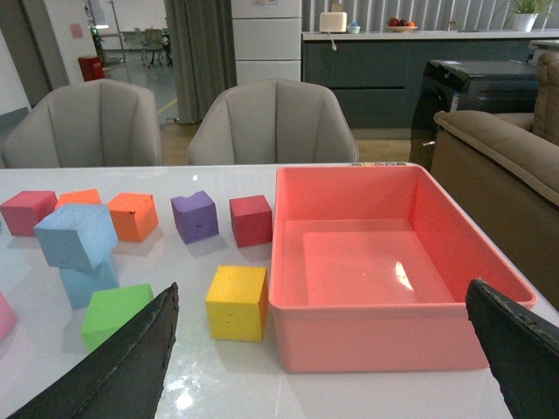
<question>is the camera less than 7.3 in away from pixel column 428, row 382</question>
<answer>no</answer>
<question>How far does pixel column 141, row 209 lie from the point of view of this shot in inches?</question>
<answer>22.5 in</answer>
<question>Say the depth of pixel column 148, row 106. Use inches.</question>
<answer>39.7 in</answer>
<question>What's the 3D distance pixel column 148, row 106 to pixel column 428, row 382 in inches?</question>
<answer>38.4 in</answer>
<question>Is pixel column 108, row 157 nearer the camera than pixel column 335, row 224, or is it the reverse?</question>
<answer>pixel column 335, row 224</answer>
